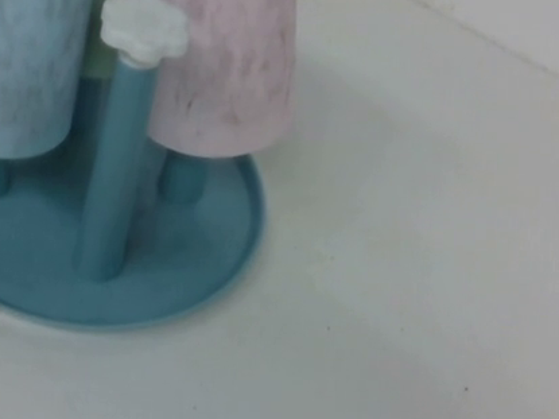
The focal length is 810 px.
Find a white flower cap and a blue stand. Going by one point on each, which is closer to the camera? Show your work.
White flower cap: pixel (144, 26), depth ~ 28.3 cm
Blue stand: pixel (26, 266), depth ~ 38.3 cm
Depths: 28.3 < 38.3
Answer: white flower cap
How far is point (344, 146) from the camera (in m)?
0.48
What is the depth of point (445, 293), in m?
0.43
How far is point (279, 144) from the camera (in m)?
0.47
